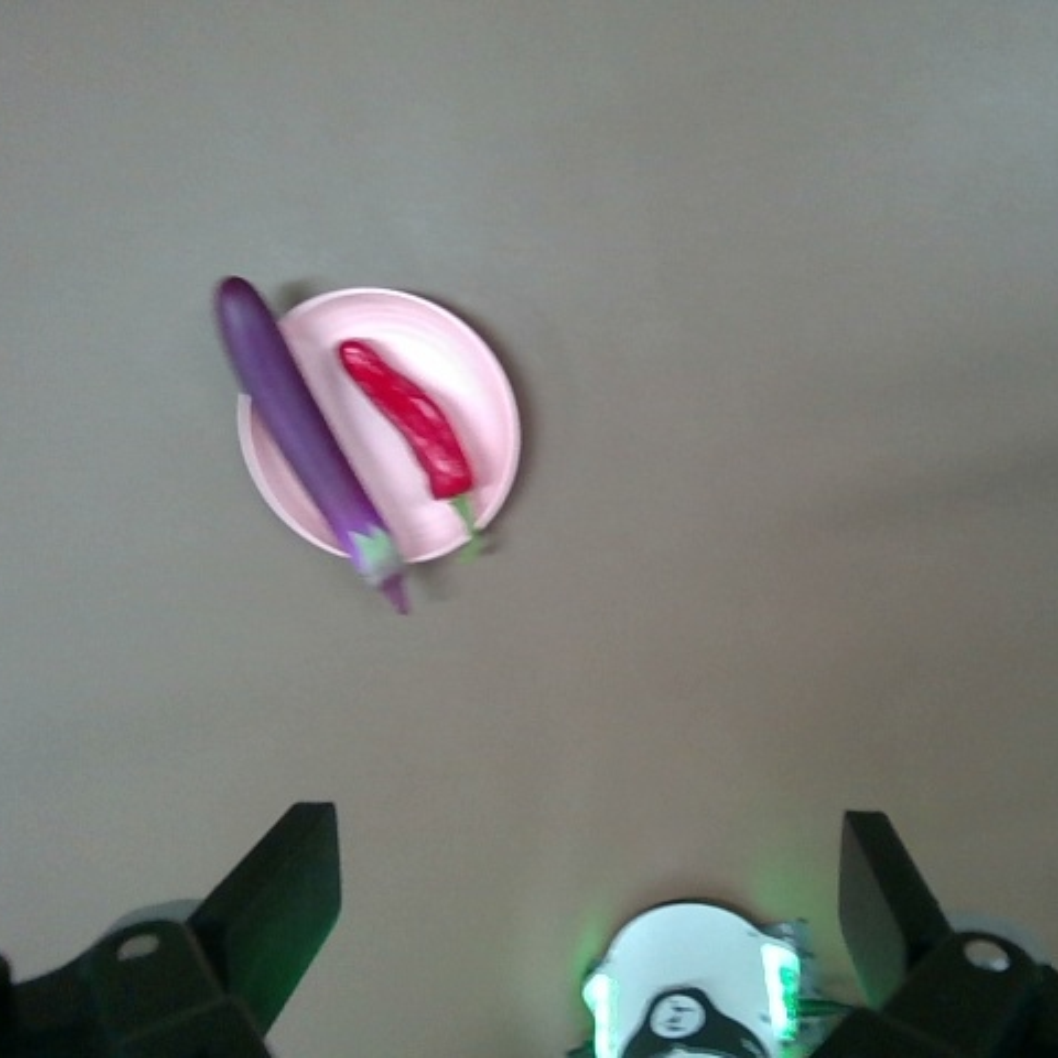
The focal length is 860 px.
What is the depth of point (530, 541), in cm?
65.3
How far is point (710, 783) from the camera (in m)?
0.70
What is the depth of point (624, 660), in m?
0.68
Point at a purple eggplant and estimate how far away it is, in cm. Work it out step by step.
Pixel: (256, 351)
Endpoints: (221, 283), (395, 608)
Size in the image = sqrt((395 - 221)^2 + (608 - 283)^2) = 369 px
Actual size: about 24.3 cm
Depth = focal length * actual size / size in the image = 860 * 24.3 / 369 = 56.6 cm
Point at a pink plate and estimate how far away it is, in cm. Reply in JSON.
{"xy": [408, 329], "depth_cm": 60.6}
